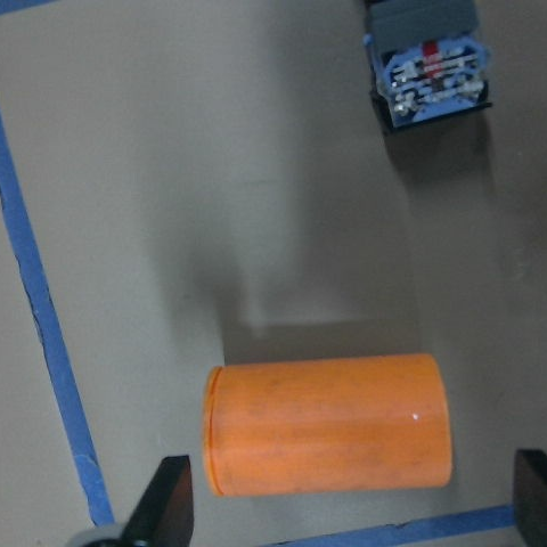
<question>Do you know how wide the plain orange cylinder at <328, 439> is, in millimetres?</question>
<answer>43mm</answer>
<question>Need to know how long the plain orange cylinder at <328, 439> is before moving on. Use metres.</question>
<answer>0.079m</answer>
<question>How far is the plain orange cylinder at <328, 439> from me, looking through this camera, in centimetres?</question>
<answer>16.9cm</answer>
